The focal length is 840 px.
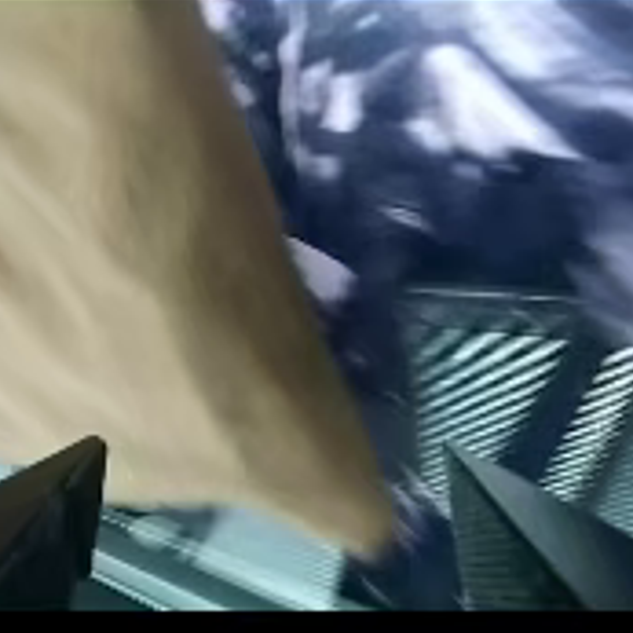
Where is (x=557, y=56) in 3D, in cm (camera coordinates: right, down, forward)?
(4.2, -4.5, 15.2)

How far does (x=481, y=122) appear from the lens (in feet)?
0.55

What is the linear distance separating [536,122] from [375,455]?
5.25 inches

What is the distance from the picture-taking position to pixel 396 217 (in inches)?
7.74

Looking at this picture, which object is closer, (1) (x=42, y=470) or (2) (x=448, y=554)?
(1) (x=42, y=470)

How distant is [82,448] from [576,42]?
0.411 feet

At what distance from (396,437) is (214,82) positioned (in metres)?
0.12

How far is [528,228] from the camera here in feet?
0.58

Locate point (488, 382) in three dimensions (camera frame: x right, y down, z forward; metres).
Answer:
(0.043, 0.017, 0.214)

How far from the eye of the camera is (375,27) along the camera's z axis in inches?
6.67

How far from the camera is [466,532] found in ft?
0.59

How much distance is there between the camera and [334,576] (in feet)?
1.10

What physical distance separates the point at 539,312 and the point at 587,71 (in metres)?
0.06

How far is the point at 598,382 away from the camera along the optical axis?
0.19m

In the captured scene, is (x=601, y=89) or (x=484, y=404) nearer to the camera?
(x=601, y=89)

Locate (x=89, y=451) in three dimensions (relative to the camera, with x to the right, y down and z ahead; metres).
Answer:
(-0.049, 0.029, 0.178)

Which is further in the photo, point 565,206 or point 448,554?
point 448,554

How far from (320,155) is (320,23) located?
3.2 cm

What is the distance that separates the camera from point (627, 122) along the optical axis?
15.2 cm

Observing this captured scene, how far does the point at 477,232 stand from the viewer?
0.19 metres
